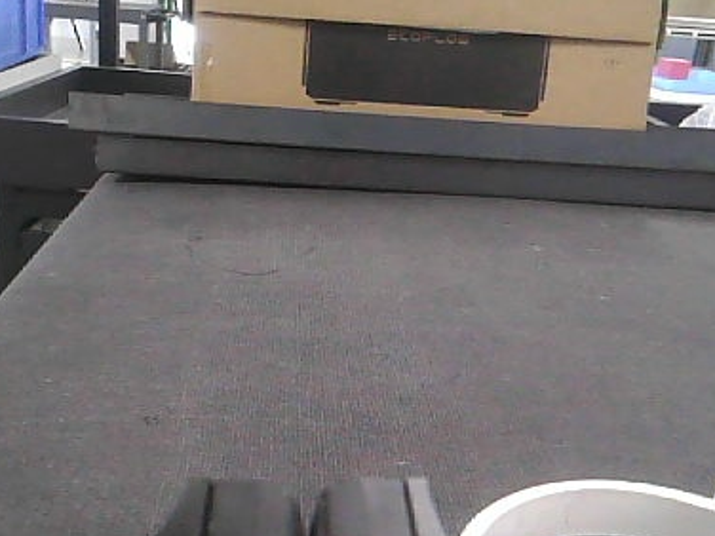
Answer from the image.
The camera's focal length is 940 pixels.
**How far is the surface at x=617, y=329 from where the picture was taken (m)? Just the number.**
0.632

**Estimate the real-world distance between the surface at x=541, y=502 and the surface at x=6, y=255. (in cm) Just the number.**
111.6

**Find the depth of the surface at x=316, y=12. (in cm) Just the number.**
90.4

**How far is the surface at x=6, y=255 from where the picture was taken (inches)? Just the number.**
52.5

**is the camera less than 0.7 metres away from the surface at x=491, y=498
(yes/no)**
yes

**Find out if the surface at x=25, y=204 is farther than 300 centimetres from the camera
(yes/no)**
no

